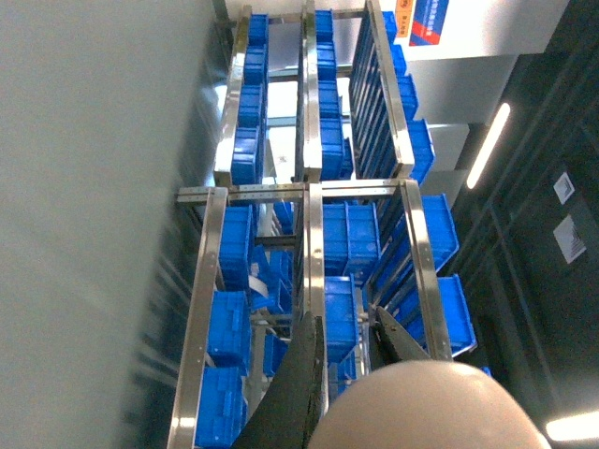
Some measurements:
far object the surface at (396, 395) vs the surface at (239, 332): the surface at (239, 332)
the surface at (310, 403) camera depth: 3 inches
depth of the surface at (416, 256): 76 inches
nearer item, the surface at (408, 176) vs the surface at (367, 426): the surface at (367, 426)
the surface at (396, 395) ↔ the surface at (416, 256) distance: 76 inches
